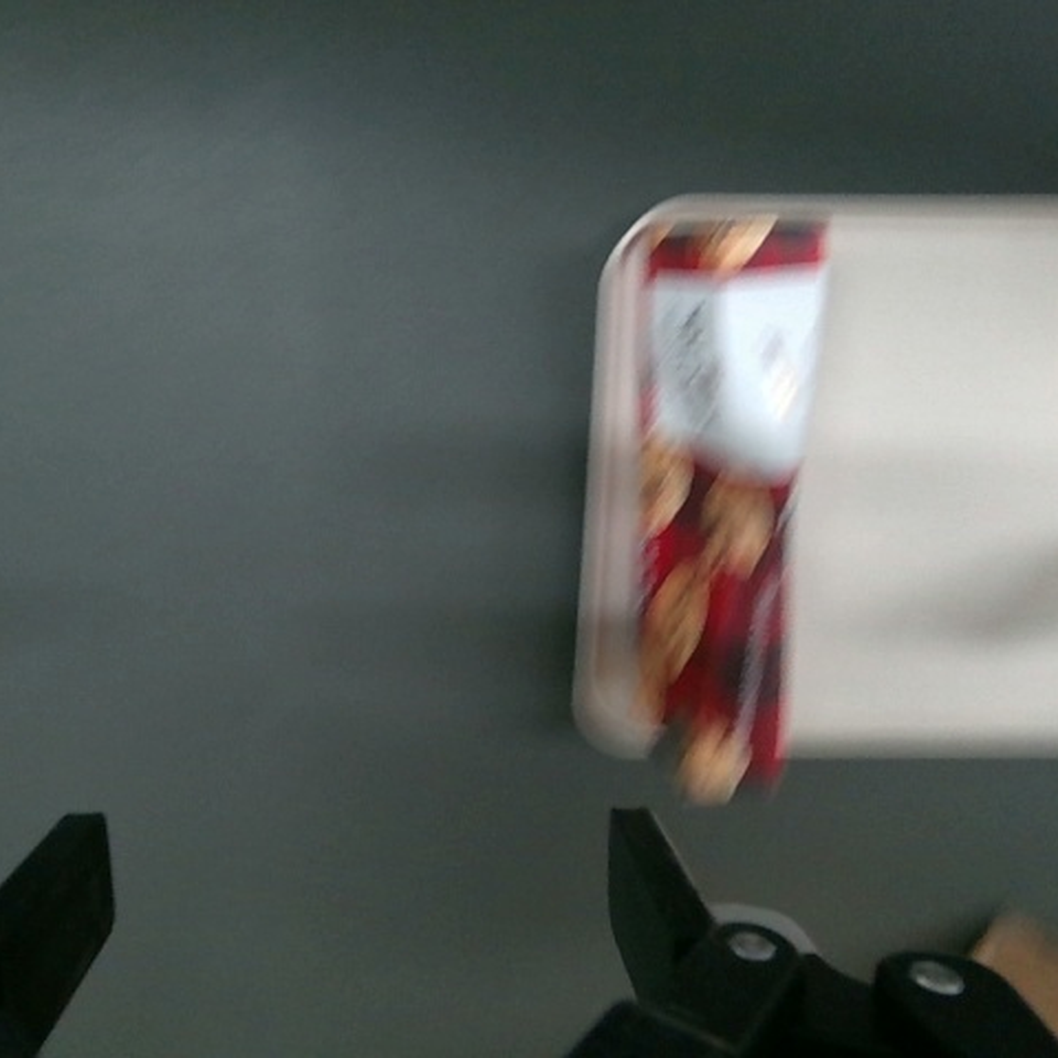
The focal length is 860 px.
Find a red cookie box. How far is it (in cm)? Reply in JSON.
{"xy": [719, 497], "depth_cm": 34.7}
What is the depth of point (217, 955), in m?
0.498
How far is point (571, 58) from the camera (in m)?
0.365
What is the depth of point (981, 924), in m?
0.493
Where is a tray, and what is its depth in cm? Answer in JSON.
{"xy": [940, 640], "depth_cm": 44.2}
